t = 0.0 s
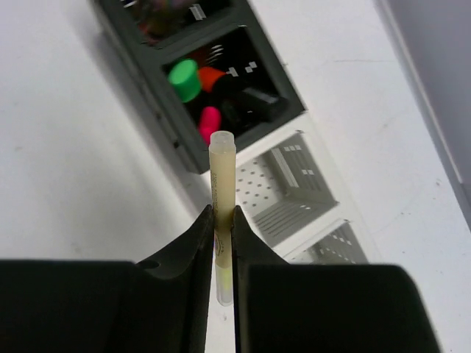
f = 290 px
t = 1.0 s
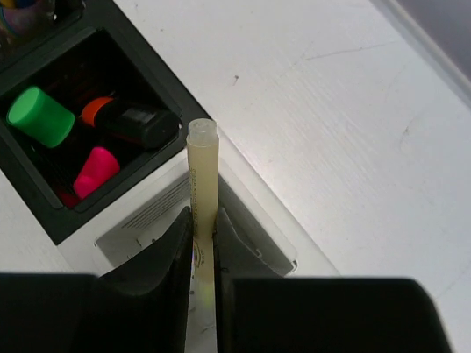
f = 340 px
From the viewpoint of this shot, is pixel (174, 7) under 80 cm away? Yes.
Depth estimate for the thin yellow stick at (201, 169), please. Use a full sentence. The distance between the camera and the thin yellow stick at (201, 169) comes out to 12.4 cm.
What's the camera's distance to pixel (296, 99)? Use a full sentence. The distance between the lens and pixel (296, 99) is 33.8 cm.
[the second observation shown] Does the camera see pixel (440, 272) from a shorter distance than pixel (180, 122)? No.
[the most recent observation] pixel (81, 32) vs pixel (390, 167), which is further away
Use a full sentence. Comparing pixel (81, 32) with pixel (390, 167), the object at greater depth is pixel (390, 167).
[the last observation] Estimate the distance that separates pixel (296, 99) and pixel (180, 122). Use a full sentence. The distance separating pixel (296, 99) and pixel (180, 122) is roughly 18.0 cm.
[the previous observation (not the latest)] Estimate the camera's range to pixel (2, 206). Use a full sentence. Pixel (2, 206) appears at a camera distance of 30.6 cm.
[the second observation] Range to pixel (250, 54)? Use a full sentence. The scene depth at pixel (250, 54) is 34.2 cm.
